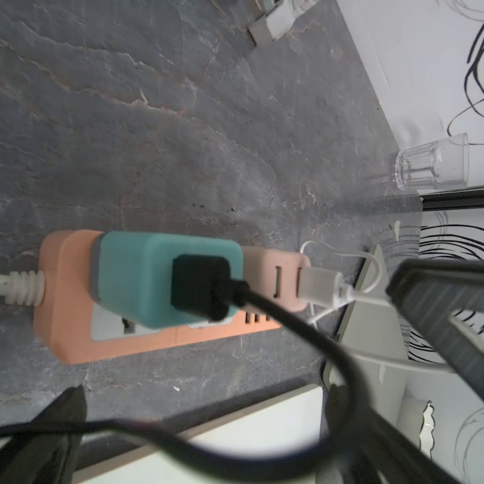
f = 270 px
Input: What distance separates the teal adapter at pixel <135, 293> from the camera?
Output: 7.7 cm
Input: What planar move lines the claw up with the teal adapter at pixel <135, 293>, no forward motion?
Output: left 1.9 cm, up 4.2 cm
